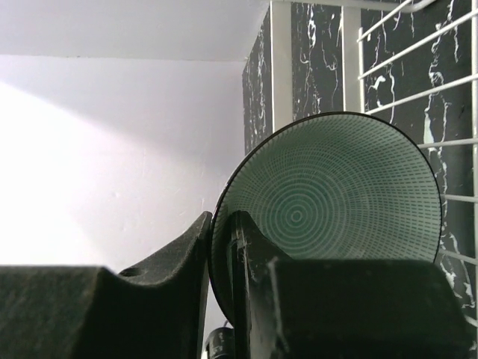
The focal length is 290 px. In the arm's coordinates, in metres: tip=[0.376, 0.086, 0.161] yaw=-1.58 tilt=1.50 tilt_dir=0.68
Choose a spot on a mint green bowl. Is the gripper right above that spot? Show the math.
Mint green bowl: pixel (328, 203)
Going straight down, the gripper lands at: (372, 213)
Gap right in the image: about -0.010 m
Gap up in the image: about 0.005 m
Image right, in the arm's axes = (cos(yaw), sin(yaw)) = (cos(-1.58), sin(-1.58)) = (-0.009, -1.000)
Image up, in the arm's axes = (-sin(yaw), cos(yaw)) = (1.000, -0.009)
Move = gap right * image right + gap up * image up = -0.010 * (-0.009, -1.000) + 0.005 * (1.000, -0.009) = (0.005, 0.010) m
New position = tip + move = (0.376, 0.086) + (0.005, 0.010) = (0.381, 0.096) m
Length of the move = sqrt(0.005^2 + 0.010^2) = 0.011 m
Lined up (within 0.02 m)? 0.011 < 0.02, so yes
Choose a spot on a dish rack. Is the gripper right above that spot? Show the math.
Dish rack: pixel (281, 75)
Going straight down, the gripper lands at: (372, 213)
Gap right in the image: about -0.043 m
Gap up in the image: about 0.089 m
Image right, in the arm's axes = (cos(yaw), sin(yaw)) = (cos(-1.58), sin(-1.58)) = (-0.009, -1.000)
Image up, in the arm's axes = (-sin(yaw), cos(yaw)) = (1.000, -0.009)
Move = gap right * image right + gap up * image up = -0.043 * (-0.009, -1.000) + 0.089 * (1.000, -0.009) = (0.089, 0.042) m
New position = tip + move = (0.376, 0.086) + (0.089, 0.042) = (0.465, 0.128) m
Length of the move = sqrt(0.089^2 + 0.042^2) = 0.098 m
Lined up (within 0.02 m)? 0.098 >= 0.02, so no
